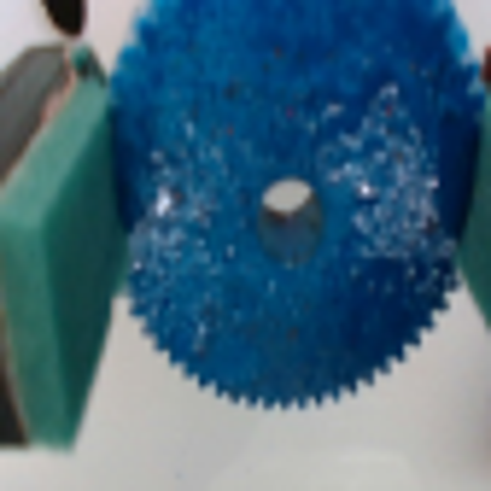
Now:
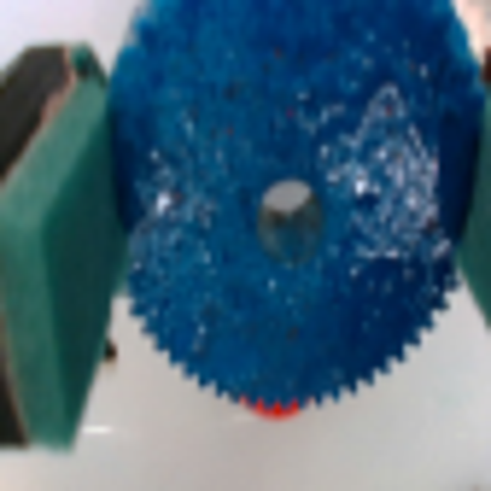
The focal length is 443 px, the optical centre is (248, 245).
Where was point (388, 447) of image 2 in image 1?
out of view
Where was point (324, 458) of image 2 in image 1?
out of view
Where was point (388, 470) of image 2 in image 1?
out of view
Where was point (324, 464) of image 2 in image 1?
out of view
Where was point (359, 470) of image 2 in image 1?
out of view
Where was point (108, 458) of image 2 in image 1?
out of view
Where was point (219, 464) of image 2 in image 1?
out of view
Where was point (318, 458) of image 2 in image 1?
out of view
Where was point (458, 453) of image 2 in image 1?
out of view
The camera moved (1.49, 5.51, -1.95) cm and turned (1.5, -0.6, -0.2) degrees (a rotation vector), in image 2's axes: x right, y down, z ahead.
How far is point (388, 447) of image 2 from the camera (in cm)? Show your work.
In image 1: out of view, so can't triangulate
Depth ~ 35.0 cm
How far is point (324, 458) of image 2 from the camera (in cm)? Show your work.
In image 1: out of view, so can't triangulate
Depth ~ 34.6 cm
